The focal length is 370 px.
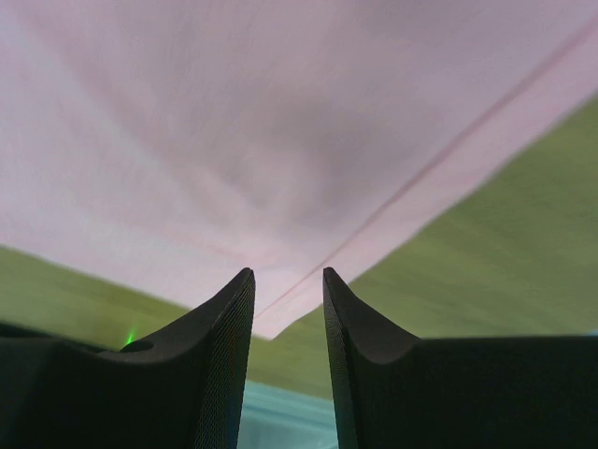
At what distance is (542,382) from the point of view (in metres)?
0.031

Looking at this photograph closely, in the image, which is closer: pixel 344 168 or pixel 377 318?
pixel 377 318

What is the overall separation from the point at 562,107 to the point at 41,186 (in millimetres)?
206

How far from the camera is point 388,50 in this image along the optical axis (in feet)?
0.366

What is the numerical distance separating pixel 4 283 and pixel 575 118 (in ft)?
0.985

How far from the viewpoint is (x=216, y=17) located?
0.106 metres

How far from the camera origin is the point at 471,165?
14.3 cm

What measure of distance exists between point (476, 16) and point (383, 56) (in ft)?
0.090

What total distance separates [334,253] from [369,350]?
0.120 m

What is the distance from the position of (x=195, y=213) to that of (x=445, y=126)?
0.363ft

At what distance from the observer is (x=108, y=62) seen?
0.384ft

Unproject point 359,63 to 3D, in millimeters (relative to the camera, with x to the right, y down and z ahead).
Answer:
(18, -51, 115)

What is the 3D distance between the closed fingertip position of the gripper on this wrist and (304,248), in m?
0.038

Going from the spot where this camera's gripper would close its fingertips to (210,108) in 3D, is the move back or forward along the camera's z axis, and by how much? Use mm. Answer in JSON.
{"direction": "back", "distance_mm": 21}

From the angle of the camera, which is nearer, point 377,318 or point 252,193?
point 377,318

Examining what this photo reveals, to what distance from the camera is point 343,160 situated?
0.144 m

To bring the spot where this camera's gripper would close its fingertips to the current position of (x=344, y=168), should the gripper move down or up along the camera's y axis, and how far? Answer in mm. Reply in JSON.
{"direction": "up", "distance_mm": 42}

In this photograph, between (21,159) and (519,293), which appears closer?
(21,159)

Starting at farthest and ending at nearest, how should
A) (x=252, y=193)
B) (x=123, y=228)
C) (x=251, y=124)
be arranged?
(x=123, y=228), (x=252, y=193), (x=251, y=124)

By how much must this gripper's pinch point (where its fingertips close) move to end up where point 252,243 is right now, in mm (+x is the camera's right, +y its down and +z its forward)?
(-19, -11, 35)

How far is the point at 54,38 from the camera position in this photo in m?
0.112

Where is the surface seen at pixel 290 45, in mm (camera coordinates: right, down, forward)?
(-3, -55, 112)

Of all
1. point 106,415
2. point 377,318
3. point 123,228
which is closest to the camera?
point 106,415

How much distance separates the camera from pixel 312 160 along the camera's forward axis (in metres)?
0.144

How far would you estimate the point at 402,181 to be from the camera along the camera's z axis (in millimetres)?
151

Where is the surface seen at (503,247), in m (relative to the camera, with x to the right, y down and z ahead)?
(0.099, 0.010, 0.180)

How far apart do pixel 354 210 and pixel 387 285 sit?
0.065 metres
